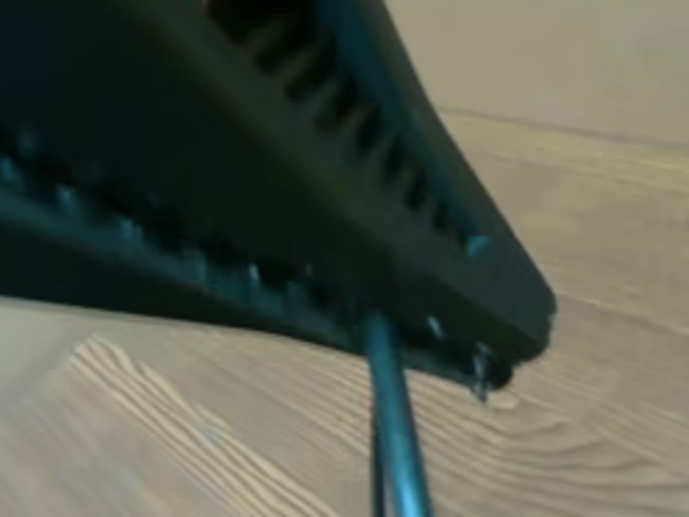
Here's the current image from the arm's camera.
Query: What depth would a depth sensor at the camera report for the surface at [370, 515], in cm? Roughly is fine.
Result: 54 cm
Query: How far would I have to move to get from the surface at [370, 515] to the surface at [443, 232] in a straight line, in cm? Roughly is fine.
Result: 45 cm
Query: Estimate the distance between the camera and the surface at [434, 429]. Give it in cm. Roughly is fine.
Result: 56 cm
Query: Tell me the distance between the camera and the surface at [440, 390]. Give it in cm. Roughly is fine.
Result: 59 cm
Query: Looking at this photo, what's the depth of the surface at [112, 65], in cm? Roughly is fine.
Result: 9 cm
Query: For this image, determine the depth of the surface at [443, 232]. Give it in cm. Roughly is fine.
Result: 12 cm
